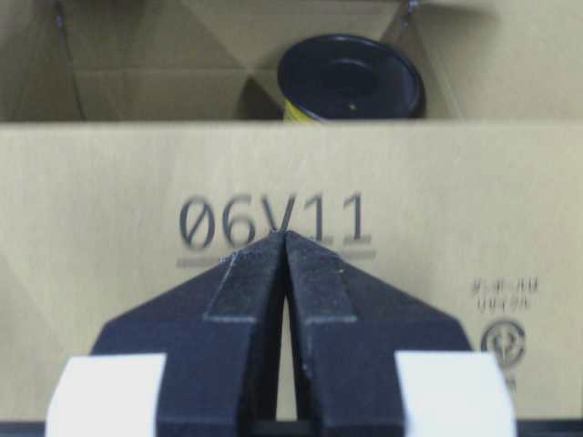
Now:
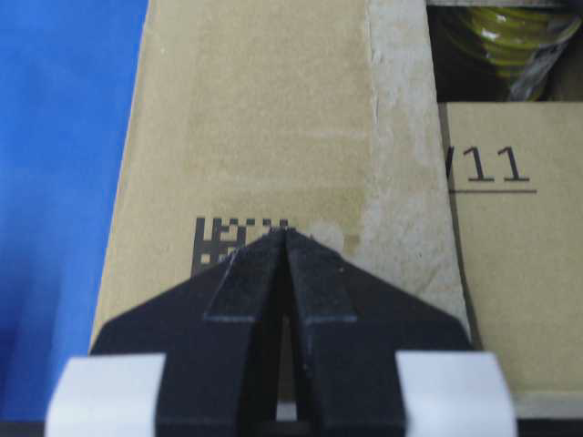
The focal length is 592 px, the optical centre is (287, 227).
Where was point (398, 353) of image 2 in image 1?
on the gripper
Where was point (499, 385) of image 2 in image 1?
on the gripper
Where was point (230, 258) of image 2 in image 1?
on the gripper
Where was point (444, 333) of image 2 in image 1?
on the gripper
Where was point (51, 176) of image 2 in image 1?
out of view
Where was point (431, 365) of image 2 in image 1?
on the gripper
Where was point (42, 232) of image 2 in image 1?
out of view
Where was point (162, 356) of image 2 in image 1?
on the gripper
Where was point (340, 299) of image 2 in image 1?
on the gripper
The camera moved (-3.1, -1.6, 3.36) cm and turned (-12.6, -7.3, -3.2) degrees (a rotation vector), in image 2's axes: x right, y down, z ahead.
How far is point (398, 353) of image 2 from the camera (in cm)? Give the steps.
In image 1: it moves with the camera, so can't triangulate
Estimated depth ~ 8.4 cm
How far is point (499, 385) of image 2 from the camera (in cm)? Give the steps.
In image 1: it moves with the camera, so can't triangulate
Estimated depth ~ 8.0 cm
